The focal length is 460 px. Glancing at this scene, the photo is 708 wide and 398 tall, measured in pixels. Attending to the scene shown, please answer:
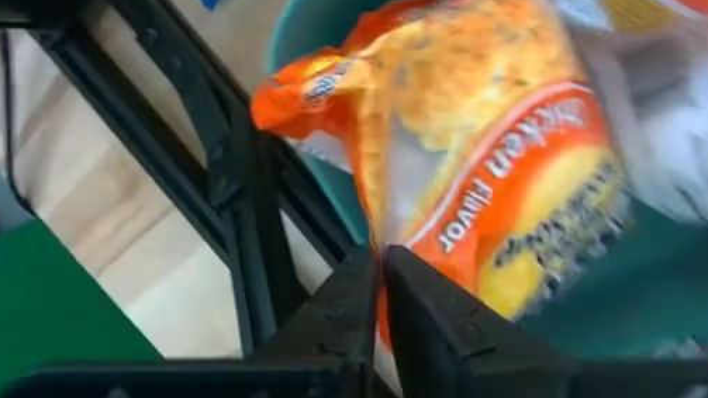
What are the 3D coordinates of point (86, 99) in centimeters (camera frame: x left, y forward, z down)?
(15.7, 25.9, -5.9)

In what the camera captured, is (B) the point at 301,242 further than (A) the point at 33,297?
No

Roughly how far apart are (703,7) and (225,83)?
8.13 inches

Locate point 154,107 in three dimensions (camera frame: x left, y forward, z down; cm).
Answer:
(12.1, 26.9, -5.5)

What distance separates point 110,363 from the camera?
0.115 ft

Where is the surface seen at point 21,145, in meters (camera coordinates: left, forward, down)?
(0.231, 0.306, -0.037)

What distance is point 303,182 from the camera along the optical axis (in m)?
0.251

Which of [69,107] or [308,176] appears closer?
[308,176]

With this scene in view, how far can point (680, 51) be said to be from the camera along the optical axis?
0.478 ft

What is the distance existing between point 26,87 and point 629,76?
339 millimetres

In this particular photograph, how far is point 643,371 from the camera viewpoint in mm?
36

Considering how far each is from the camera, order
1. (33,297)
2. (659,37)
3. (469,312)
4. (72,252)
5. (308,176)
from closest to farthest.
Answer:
(469,312), (659,37), (308,176), (72,252), (33,297)

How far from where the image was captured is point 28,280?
3.199ft

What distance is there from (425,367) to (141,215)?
28.1 cm

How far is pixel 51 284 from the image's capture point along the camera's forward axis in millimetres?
997

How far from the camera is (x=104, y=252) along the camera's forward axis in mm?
324

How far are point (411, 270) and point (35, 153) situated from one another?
1.051 feet

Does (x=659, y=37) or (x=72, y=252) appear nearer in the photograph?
(x=659, y=37)

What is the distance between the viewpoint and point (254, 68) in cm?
25.2

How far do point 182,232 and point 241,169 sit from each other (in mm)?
120

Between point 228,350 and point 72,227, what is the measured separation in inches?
5.68

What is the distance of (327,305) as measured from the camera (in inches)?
2.88

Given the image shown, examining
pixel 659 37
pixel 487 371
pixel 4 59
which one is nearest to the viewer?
pixel 487 371
